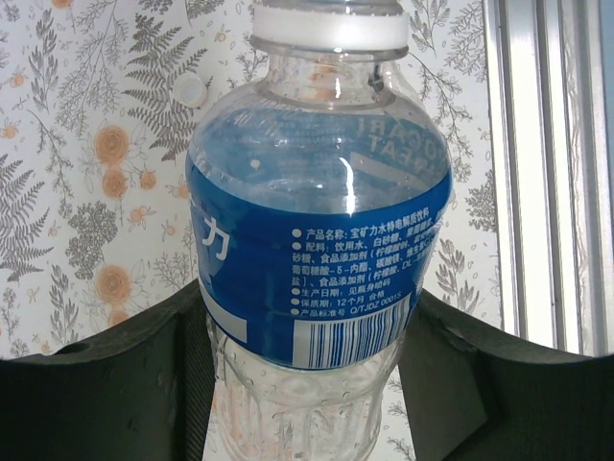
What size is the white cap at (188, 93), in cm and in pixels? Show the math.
Physical span ≈ 3.1 cm
Edges: (183, 104), (197, 76)
Span in pixels = √((197 − 183)² + (104 − 76)²) = 31 px
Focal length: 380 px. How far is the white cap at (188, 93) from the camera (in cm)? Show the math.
Depth = focal length × physical span / span in pixels = 380 × 3.1 / 31 = 38.0 cm
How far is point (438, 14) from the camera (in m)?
0.332
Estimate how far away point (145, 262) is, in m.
0.387
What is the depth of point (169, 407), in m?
0.091
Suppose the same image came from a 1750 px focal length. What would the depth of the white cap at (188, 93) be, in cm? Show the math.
Depth = focal length × physical span / span in pixels = 1750 × 3.1 / 31 = 175.0 cm
